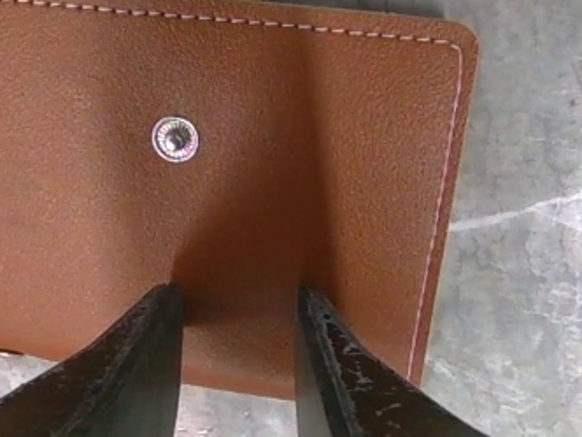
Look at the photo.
Q1. Quick check: how far is the spot at pixel column 146, row 243 from the spot at pixel column 574, row 185?
[A] 6 centimetres [B] 9 centimetres
A1. [B] 9 centimetres

Q2. What's the camera depth reading for the spot at pixel column 248, row 128?
[A] 14 centimetres [B] 7 centimetres
A2. [A] 14 centimetres

Q3. Can you tell how far the spot at pixel column 333, row 67 is from the camera?
[A] 7 centimetres [B] 13 centimetres
A3. [B] 13 centimetres

Q4. How far from the camera would you say the spot at pixel column 146, row 243 is?
[A] 29 centimetres [B] 57 centimetres [C] 15 centimetres [D] 112 centimetres
A4. [C] 15 centimetres

Q5. I want to know how far the spot at pixel column 234, row 7 is from the camera.
[A] 19 centimetres [B] 13 centimetres
A5. [B] 13 centimetres

